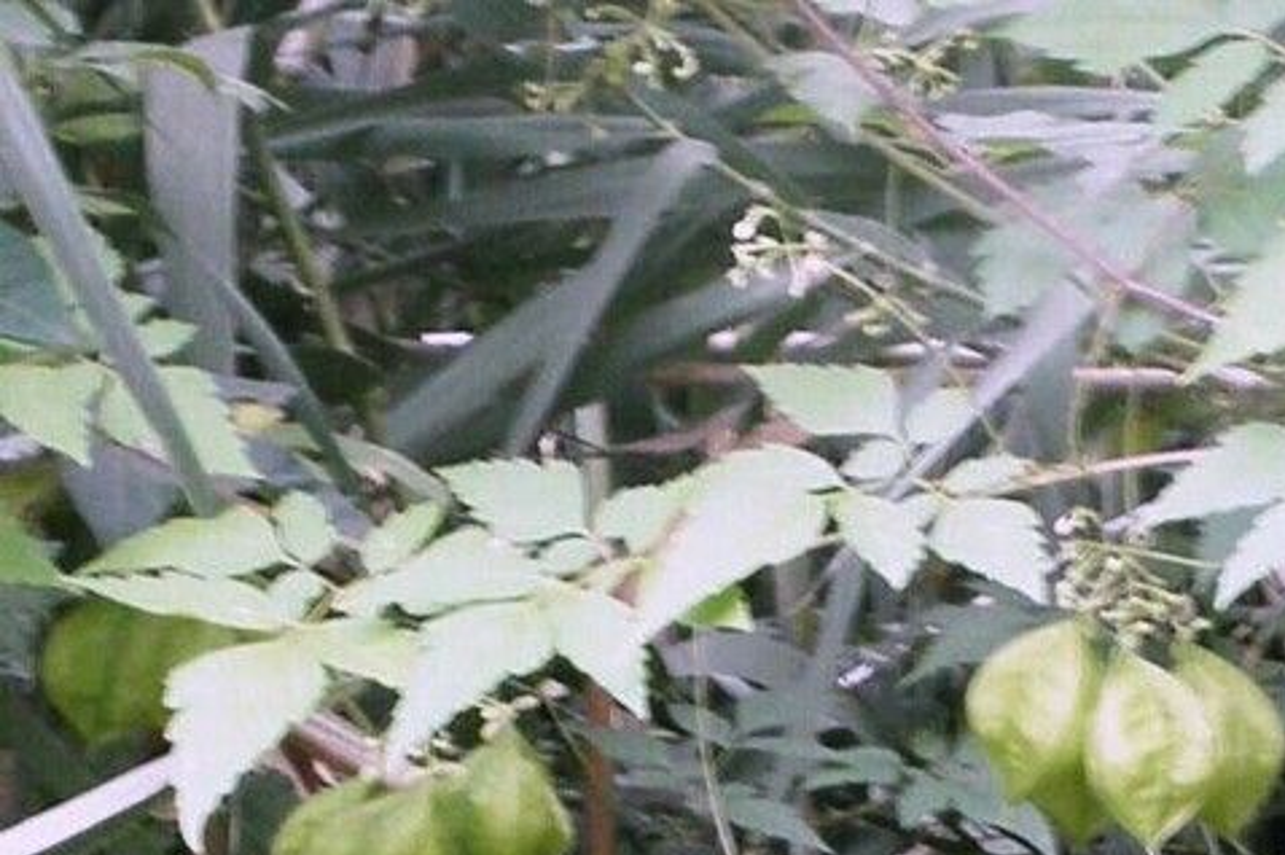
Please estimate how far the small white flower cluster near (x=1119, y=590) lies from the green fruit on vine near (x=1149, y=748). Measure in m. Just about 0.035 meters.
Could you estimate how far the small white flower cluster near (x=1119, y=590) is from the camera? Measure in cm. The camera is 57.1 centimeters from the small white flower cluster near (x=1119, y=590).
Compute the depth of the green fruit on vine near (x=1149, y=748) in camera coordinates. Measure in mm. Its depth is about 545 millimeters.
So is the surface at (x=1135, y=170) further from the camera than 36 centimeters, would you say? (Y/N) Y.
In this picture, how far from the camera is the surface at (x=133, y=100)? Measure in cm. Roughly 66.8 centimeters.
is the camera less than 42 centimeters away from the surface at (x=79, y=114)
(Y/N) N.
